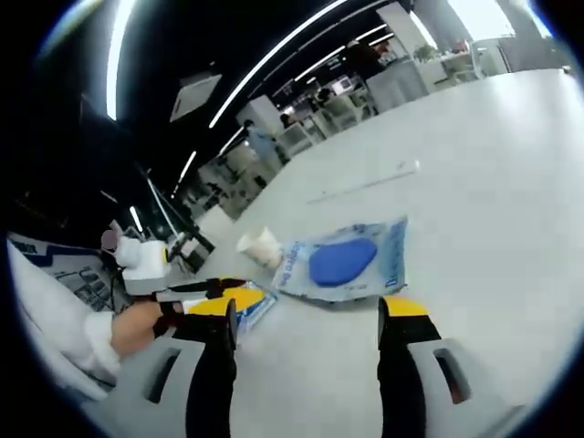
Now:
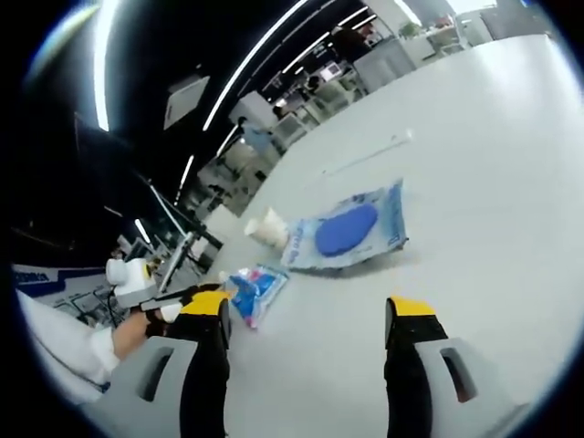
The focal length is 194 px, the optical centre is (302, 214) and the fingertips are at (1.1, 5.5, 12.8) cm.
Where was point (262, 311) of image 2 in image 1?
[247, 330]
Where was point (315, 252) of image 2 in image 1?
[307, 279]
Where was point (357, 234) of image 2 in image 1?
[353, 268]
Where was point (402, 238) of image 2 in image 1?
[400, 283]
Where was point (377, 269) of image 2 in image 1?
[371, 308]
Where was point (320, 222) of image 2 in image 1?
[316, 247]
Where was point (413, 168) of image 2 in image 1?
[418, 203]
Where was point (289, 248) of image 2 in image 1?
[282, 270]
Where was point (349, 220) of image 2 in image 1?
[345, 251]
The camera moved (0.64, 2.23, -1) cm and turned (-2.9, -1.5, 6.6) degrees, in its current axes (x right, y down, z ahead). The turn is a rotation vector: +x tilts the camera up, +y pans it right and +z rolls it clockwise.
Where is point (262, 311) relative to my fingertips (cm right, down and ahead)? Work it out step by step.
Same point in image 1: (247, 330)
Lens distortion: too large to triangulate
Depth ≈ 27.5 cm
Right of the camera ≈ -6.4 cm
Down from the camera ≈ 15.5 cm
Offset = (right, down, depth) − fingertips = (-6.4, 15.5, 27.5) − (1.1, 5.5, 12.8) = (-7.5, 10.0, 14.7) cm
Between the fingers? no
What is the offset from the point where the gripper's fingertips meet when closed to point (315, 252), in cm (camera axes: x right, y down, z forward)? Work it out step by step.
Same point in image 1: (307, 279)
Lens distortion: too large to triangulate
Depth ≈ 28.6 cm
Right of the camera ≈ 1.9 cm
Down from the camera ≈ 5.8 cm
Offset = (right, down, depth) − fingertips = (1.9, 5.8, 28.6) − (1.1, 5.5, 12.8) = (0.8, 0.3, 15.8) cm
Between the fingers? no
